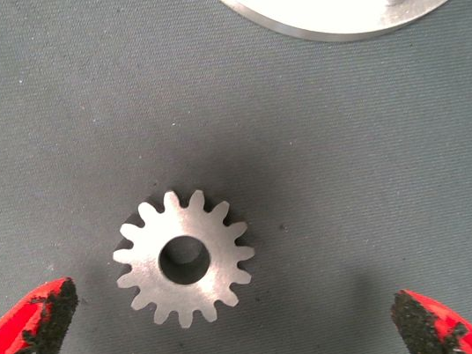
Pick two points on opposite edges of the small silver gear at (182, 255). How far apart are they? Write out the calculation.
Actual span ≈ 3.6 cm
Endpoints: (167, 192), (195, 309)
Span in the image = √((195 − 167)² + (309 − 192)²) = 120 px
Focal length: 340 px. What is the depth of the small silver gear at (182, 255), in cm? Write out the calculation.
Distance = focal length × actual span ÷ span in the image = 340 × 3.6 ÷ 120 = 10.2 cm
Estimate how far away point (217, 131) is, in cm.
12.2
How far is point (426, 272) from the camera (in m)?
0.14
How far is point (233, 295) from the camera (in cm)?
10.3
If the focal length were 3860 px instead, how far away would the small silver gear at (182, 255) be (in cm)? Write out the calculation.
Distance = focal length × actual span ÷ span in the image = 3860 × 3.6 ÷ 120 = 115.8 cm
